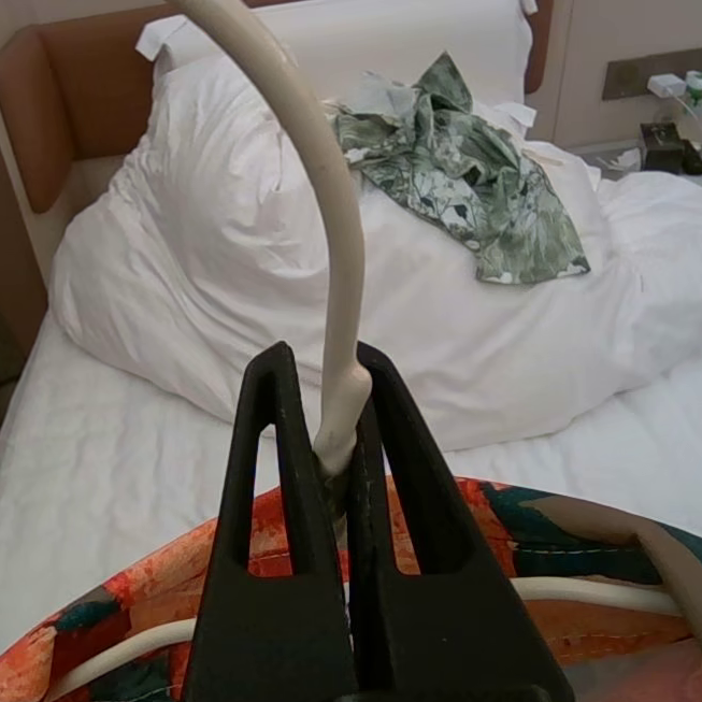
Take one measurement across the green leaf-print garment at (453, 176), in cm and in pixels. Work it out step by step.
True span ≈ 35.4 cm
Opposite edges: (383, 91), (540, 282)
Span in pixels = √((540 − 383)² + (282 − 91)²) = 247 px
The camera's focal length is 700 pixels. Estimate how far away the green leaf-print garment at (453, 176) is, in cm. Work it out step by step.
Depth = focal length × true span ÷ span in pixels = 700 × 35.4 ÷ 247 = 100.3 cm
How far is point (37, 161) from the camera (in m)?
1.44
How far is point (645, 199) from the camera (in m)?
1.21
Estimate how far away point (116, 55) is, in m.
1.52
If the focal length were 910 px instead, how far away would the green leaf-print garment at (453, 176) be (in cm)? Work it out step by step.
Depth = focal length × true span ÷ span in pixels = 910 × 35.4 ÷ 247 = 130.4 cm
